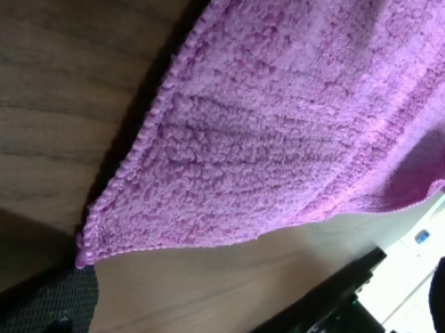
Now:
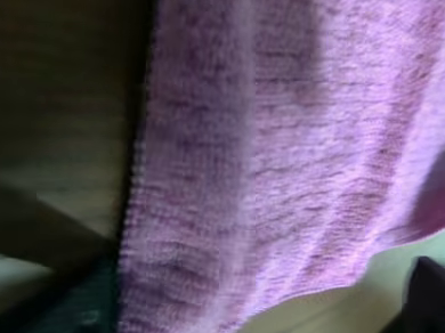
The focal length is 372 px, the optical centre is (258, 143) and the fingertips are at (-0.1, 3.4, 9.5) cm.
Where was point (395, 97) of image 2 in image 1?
[433, 63]
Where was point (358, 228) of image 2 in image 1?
[358, 176]
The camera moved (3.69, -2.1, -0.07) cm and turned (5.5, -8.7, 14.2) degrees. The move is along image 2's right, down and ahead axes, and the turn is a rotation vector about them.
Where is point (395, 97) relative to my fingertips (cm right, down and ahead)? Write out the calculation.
Same point in image 1: (433, 63)
Lens distortion: small
With the camera's turn undone = (433, 63) rotated by (-5.5, 8.7, -14.2) degrees = (479, 44)
Disparity in x = 479 - 395 = 84 px
Pixels from centre = 479 - 258 = 221 px
Depth = (focal length * move right - pixels from centre * move ahead) / disparity = (372 * 3.69 - 221 * (-0.07)) / 84 = (1372.68 - (-15.47)) / 84 = 1388.15 / 84 = 16.5 cm
Right of the camera = (x - centre x) * depth / focal length = (395 - 258) * 16.5 / 372 = 6.1 cm
Down from the camera = (y - centre y) * depth / focal length = (97 - 143) * 16.5 / 372 = -2.0 cm
From the fingertips = (right, down, depth) - fingertips = (6.1, -2.0, 16.5) - (-0.1, 3.4, 9.5) = (6.2, -5.4, 7.0) cm
Between the fingers? no
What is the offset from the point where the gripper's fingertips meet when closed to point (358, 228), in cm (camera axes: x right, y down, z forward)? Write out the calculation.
Same point in image 1: (358, 176)
Lens distortion: small
With the camera's turn undone = (358, 176) rotated by (-5.5, 8.7, -14.2) degrees = (433, 180)
Disparity in x = 433 - 358 = 75 px
Pixels from centre = 433 - 258 = 175 px
Depth = (focal length * move right - pixels from centre * move ahead) / disparity = (372 * 3.69 - 175 * (-0.07)) / 75 = (1372.68 - (-12.25)) / 75 = 1384.93 / 75 = 18.5 cm
Right of the camera = (x - centre x) * depth / focal length = (358 - 258) * 18.5 / 372 = 5.0 cm
Down from the camera = (y - centre y) * depth / focal length = (228 - 143) * 18.5 / 372 = 4.2 cm
From the fingertips = (right, down, depth) - fingertips = (5.0, 4.2, 18.5) - (-0.1, 3.4, 9.5) = (5.1, 0.8, 9.0) cm
Between the fingers? no
